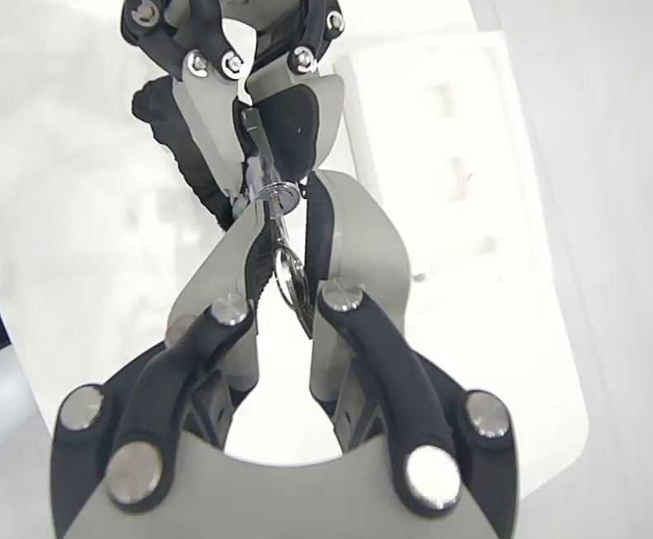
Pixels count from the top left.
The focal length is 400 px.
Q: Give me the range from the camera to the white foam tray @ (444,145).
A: around 44.1 cm
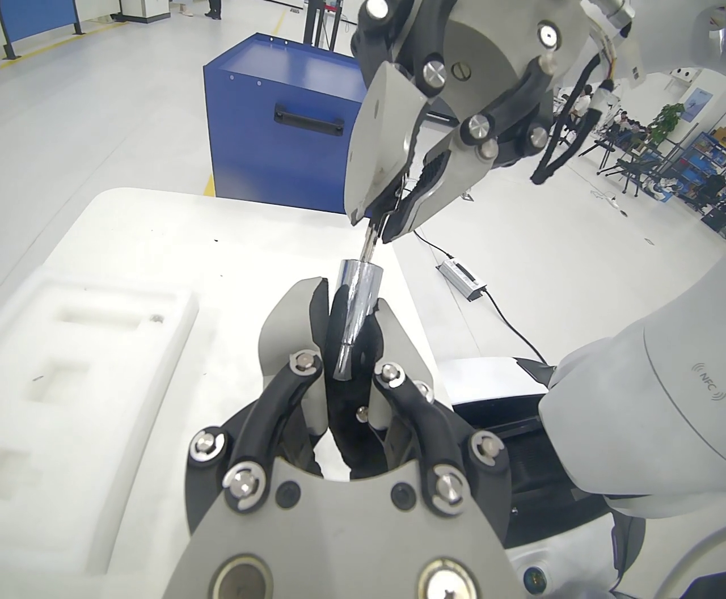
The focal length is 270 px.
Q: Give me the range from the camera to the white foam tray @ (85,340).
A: around 29.8 cm
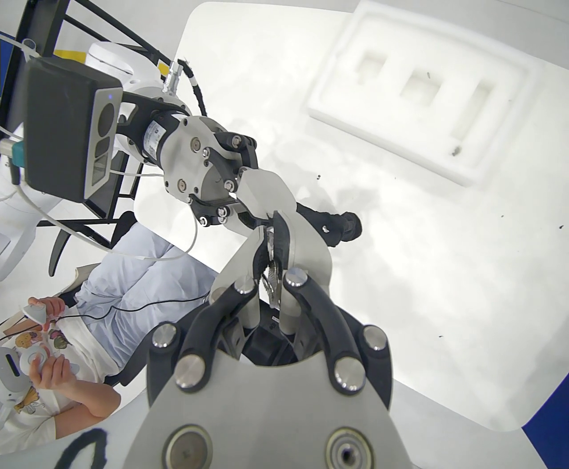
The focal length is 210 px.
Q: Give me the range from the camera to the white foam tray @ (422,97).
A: around 32.1 cm
